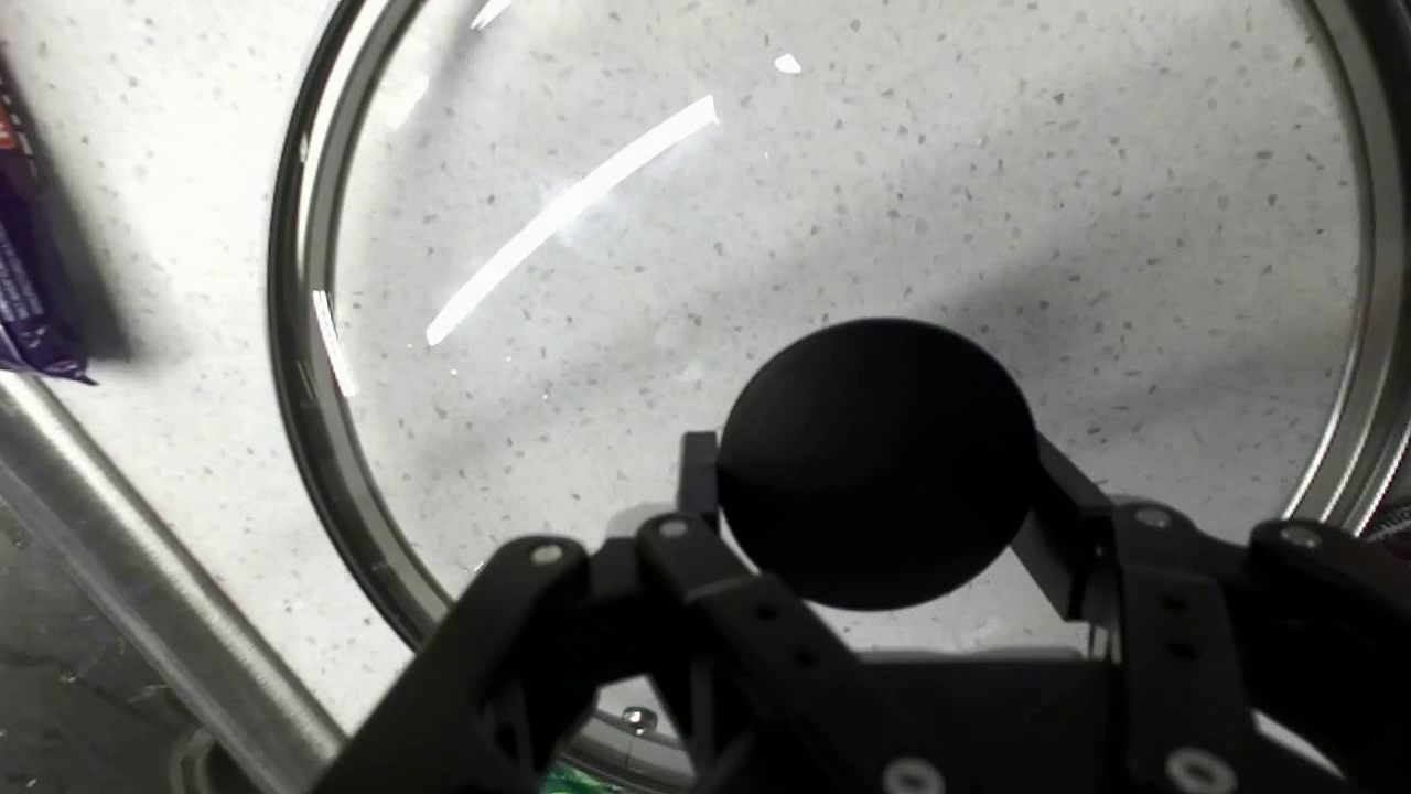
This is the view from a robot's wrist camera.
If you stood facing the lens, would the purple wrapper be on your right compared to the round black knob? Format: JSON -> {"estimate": "yes"}
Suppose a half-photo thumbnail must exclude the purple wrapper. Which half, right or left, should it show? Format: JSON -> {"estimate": "right"}
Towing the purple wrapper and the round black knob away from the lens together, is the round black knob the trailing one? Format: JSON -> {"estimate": "yes"}
